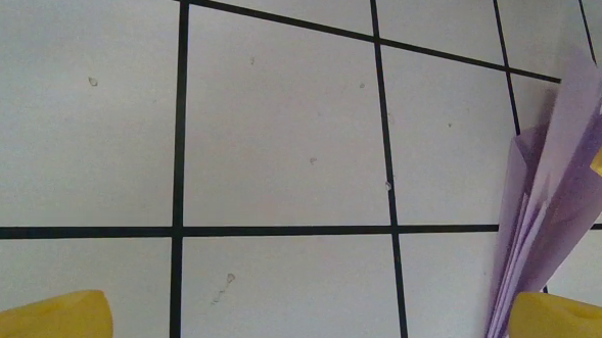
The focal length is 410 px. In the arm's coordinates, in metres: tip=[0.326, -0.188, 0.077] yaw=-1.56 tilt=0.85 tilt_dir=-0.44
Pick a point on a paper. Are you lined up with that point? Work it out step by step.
Paper: pixel (554, 197)
Where the gripper would land, going straight down: (228, 300)
Gap right in the picture ≈ 0.200 m
Gap up in the picture ≈ 0.056 m
Picture right, in the arm's axes = (cos(yaw), sin(yaw)) = (cos(-1.56), sin(-1.56)) = (0.011, -1.000)
Picture up, in the arm's axes = (-sin(yaw), cos(yaw)) = (1.000, 0.011)
Move = gap right * picture right + gap up * picture up = 0.200 * (0.011, -1.000) + 0.056 * (1.000, 0.011) = (0.058, -0.199) m
New position = tip + move = (0.326, -0.188) + (0.058, -0.199) = (0.384, -0.387) m
Length of the move = sqrt(0.058^2 + (-0.199)^2) = 0.207 m
Lined up (within 0.02 m)? 0.207 >= 0.02, so no
